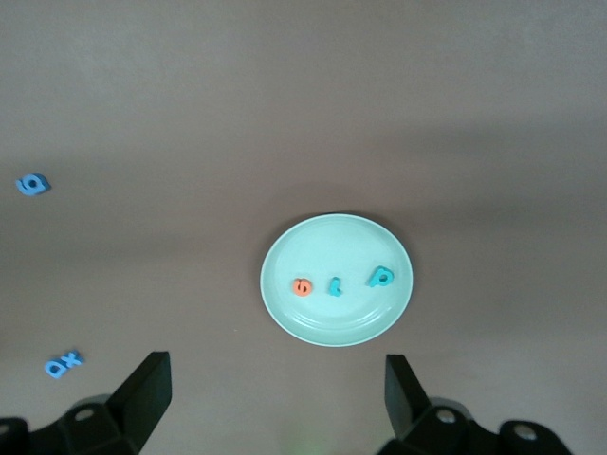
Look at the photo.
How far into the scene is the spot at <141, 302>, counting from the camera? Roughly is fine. About 21 inches
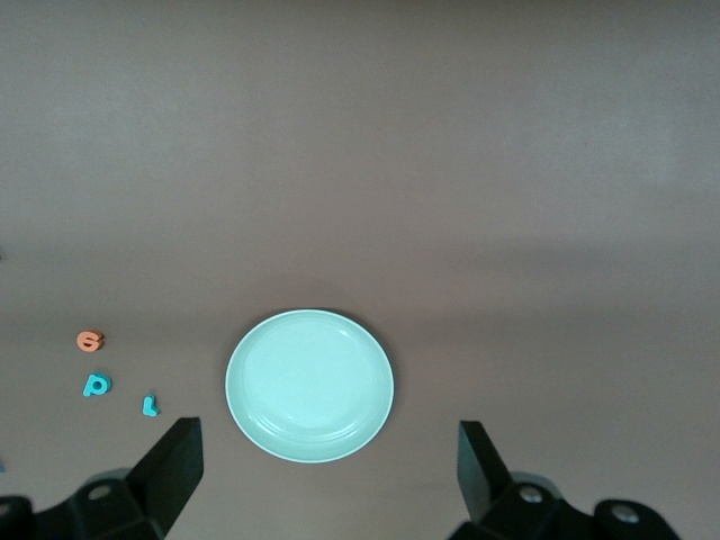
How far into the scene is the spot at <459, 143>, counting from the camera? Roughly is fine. About 19 inches
